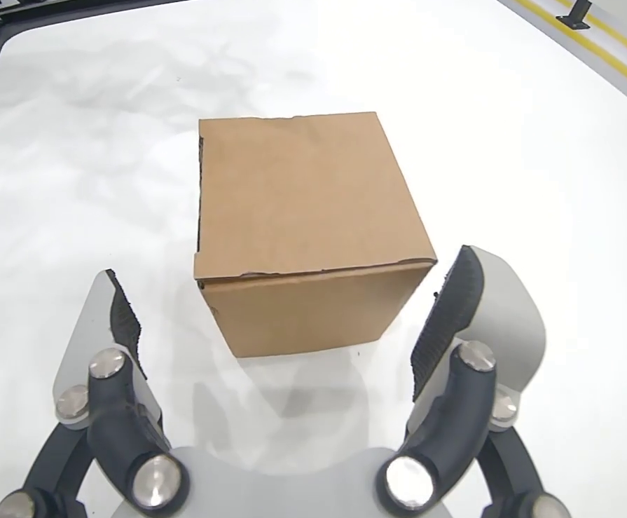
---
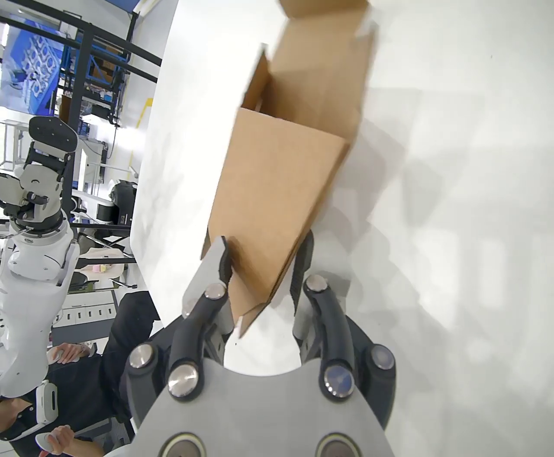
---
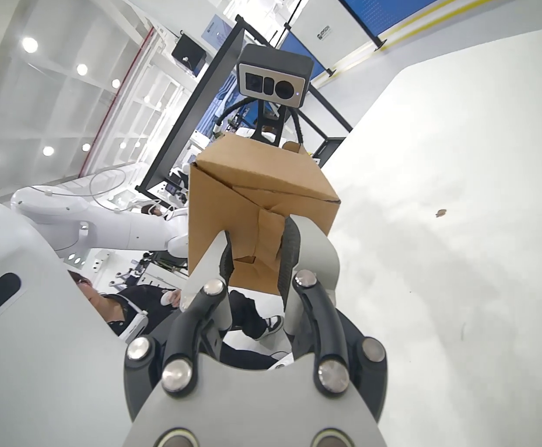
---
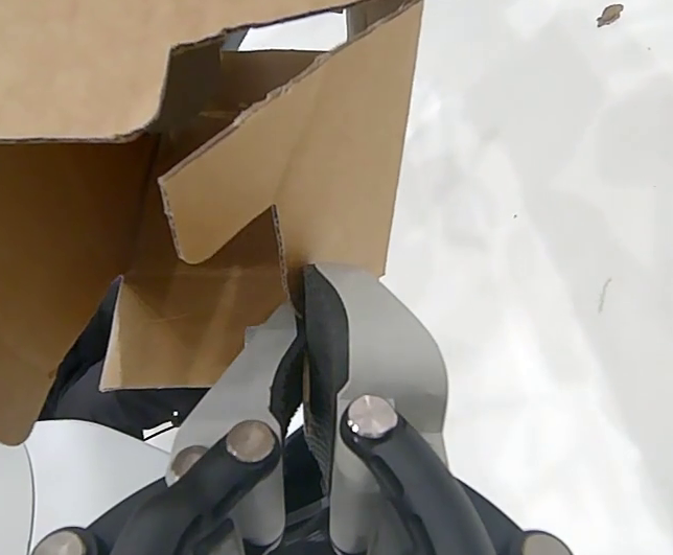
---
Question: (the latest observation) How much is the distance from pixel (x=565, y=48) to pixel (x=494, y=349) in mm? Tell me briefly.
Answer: Roughly 181 mm in a straight line.

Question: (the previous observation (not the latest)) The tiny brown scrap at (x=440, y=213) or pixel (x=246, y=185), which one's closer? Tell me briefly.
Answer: Pixel (x=246, y=185) is nearer the lens.

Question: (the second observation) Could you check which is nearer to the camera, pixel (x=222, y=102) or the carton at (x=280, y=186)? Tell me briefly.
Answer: The carton at (x=280, y=186), it seems.

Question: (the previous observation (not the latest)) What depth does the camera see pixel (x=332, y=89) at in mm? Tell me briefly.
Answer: Roughly 3475 mm.

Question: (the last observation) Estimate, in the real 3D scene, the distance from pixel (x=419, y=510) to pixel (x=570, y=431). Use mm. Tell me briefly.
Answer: The distance is about 202 mm.

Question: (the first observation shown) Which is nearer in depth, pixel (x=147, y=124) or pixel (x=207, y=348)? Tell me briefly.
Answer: It's pixel (x=207, y=348).

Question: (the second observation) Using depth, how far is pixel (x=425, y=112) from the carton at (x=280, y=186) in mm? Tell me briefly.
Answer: My estimate is 92 mm.

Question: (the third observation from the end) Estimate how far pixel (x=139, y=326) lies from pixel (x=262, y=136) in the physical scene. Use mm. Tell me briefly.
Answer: My estimate is 964 mm.

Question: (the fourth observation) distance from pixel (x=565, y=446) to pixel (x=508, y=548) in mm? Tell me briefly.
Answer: Approximately 195 mm.

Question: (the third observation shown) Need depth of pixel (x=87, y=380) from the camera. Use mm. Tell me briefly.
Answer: I'd say 240 mm.

